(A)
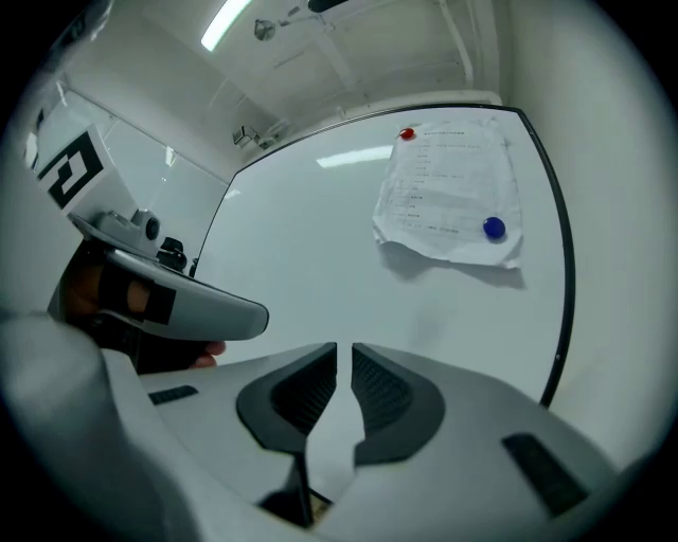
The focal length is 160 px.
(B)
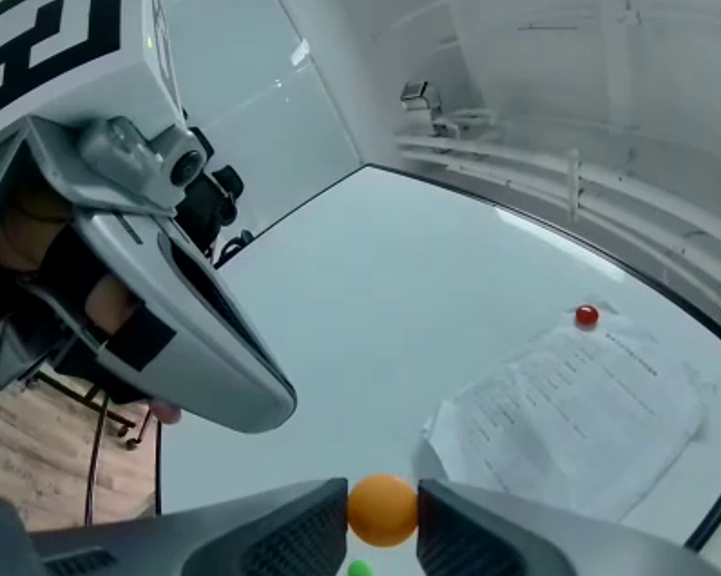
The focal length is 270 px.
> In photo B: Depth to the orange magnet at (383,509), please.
0.09 meters.
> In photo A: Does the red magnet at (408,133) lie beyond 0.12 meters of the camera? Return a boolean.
True
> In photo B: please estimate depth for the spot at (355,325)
0.44 meters.
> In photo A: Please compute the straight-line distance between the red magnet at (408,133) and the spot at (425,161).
0.09 meters.
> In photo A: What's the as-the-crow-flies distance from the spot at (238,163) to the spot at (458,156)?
3.25 meters.
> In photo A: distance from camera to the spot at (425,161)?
0.22 meters.
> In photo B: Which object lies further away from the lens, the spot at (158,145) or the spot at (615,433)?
The spot at (615,433).
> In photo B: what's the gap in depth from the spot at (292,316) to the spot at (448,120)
1.78 meters.
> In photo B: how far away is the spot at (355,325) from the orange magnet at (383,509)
0.35 meters.
